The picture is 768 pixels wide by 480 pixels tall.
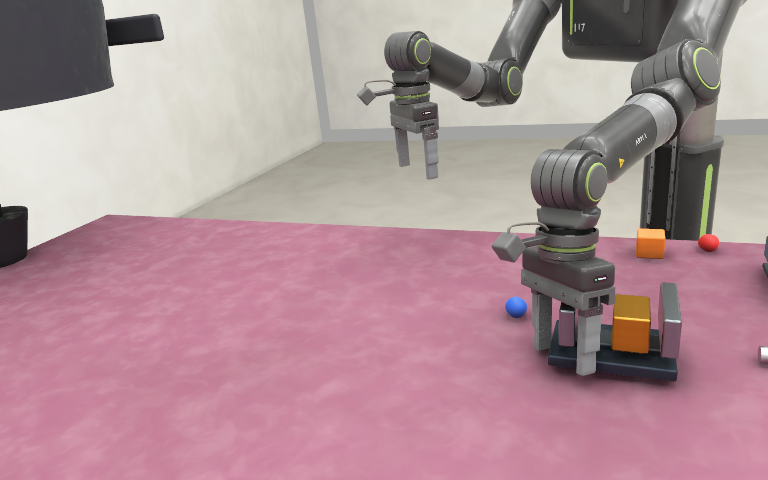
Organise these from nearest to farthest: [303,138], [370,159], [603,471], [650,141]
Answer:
[603,471] → [650,141] → [370,159] → [303,138]

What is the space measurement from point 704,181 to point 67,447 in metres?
1.35

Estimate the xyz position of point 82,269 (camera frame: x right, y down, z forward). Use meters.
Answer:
(-0.611, 0.060, 1.172)

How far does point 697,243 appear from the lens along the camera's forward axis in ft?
3.26

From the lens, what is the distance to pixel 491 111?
6.19 m

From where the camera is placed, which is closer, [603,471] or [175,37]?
[603,471]

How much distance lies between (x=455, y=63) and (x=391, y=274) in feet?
1.35

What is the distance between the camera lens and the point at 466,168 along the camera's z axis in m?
4.75

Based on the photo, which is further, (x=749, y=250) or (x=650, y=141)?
(x=749, y=250)

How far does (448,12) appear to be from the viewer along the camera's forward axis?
234.99 inches

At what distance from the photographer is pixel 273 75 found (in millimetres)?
5366

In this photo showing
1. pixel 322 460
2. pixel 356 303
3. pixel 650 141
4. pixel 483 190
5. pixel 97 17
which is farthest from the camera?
pixel 483 190

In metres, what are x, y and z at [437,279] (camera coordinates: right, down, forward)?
(0.089, 0.066, 0.965)

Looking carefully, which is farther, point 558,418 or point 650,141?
point 650,141

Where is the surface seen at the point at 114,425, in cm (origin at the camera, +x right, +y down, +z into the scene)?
(-32.1, 22.1, 68.8)

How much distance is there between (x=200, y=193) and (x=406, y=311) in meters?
3.96

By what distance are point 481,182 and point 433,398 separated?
3785 mm

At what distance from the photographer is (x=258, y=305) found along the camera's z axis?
94.3 centimetres

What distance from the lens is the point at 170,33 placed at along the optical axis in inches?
163.06

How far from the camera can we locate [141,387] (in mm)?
757

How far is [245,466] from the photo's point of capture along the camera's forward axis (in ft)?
1.98

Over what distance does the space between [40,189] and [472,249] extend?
307.2 cm

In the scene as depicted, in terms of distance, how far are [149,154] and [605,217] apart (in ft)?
9.96
